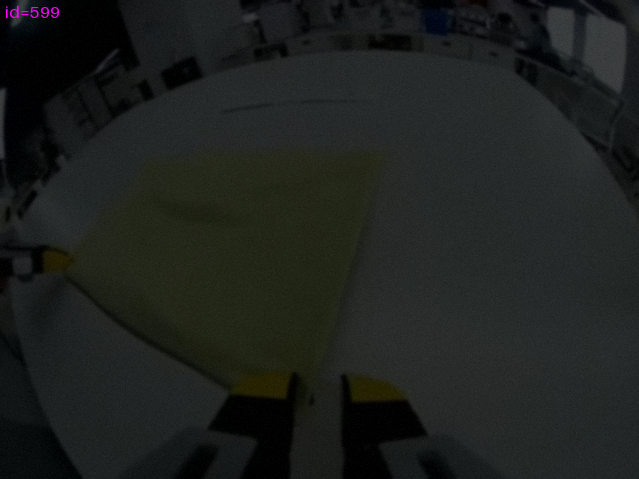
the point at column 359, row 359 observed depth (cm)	12.4
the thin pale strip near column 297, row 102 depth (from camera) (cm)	39.1
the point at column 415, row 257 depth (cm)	16.1
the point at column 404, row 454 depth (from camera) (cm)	4.8
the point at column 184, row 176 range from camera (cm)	26.6
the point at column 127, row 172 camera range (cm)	36.6
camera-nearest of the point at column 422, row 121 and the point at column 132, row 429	point at column 132, row 429
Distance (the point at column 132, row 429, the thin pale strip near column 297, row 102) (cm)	47.3
